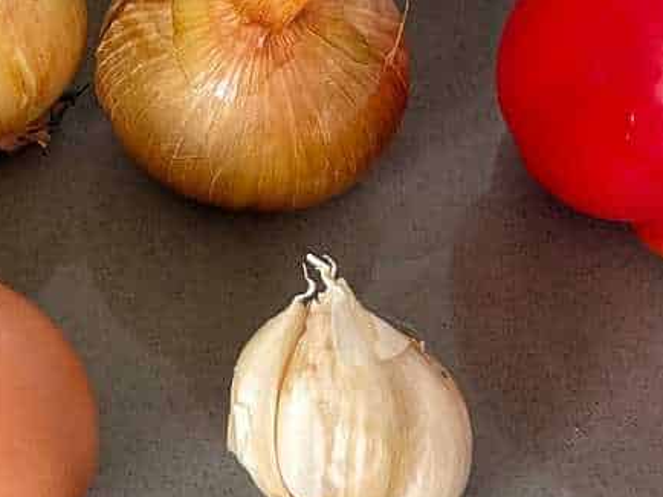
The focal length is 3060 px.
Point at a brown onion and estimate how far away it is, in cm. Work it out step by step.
Location: (252, 63)
Edges: (98, 52), (407, 74)
Apparent size = √((407 − 98)² + (74 − 52)²) = 310 px
Physical size ≈ 6.2 cm
Depth = focal length × physical size / apparent size = 3060 × 6.2 / 310 = 61.2 cm
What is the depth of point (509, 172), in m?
0.649
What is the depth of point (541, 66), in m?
0.622
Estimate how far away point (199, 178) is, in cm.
62.0
